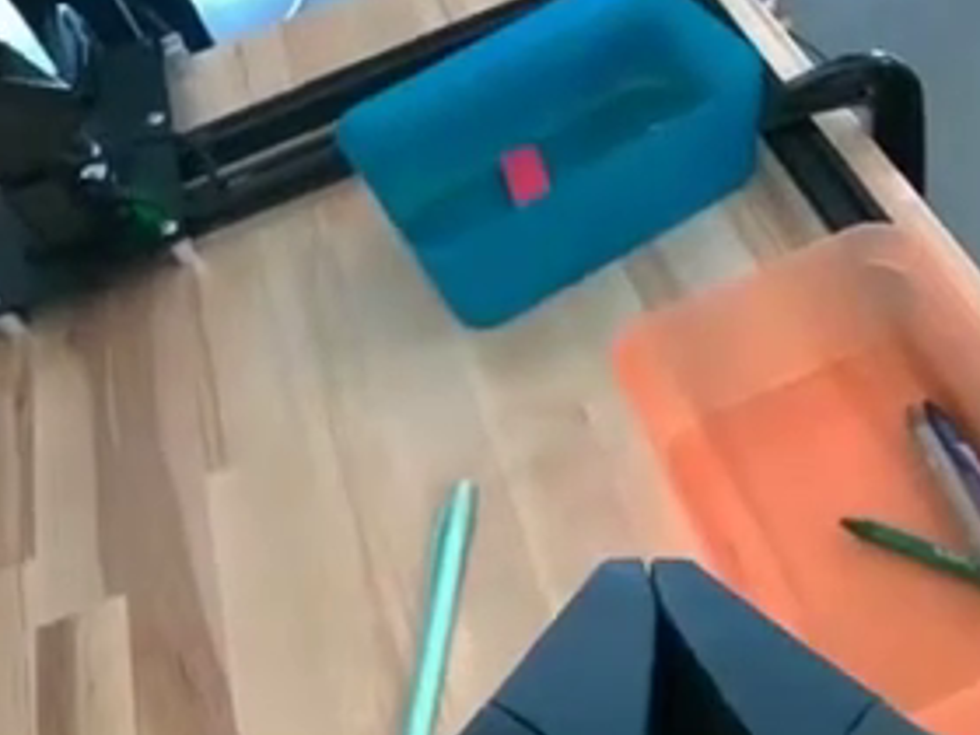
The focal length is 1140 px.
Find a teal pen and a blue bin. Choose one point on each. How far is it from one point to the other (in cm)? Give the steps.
Teal pen: at (453, 530), depth ≈ 48.5 cm
Blue bin: at (610, 82), depth ≈ 62.2 cm
Offset across the image ≈ 24.2 cm
Depth offset = 62.2 − 48.5 = 13.7 cm
Straight-line distance = √(offset across the image² + depth offset²) = √(24.2² + 13.7²) = 27.8 cm
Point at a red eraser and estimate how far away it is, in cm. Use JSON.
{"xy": [516, 159], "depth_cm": 61.4}
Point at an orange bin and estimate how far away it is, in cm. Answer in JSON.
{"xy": [782, 369], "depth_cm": 48.6}
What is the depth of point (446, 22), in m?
0.71
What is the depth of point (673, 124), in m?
0.52
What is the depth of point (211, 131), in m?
0.68
